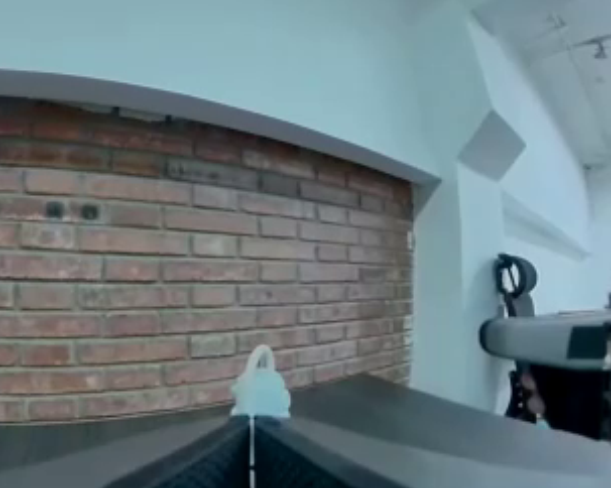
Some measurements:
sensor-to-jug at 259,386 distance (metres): 0.365
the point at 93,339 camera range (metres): 0.499
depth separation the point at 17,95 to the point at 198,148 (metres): 0.274
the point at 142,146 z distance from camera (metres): 0.598
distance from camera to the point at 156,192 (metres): 0.609
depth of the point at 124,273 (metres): 0.552
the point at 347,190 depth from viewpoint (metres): 0.960
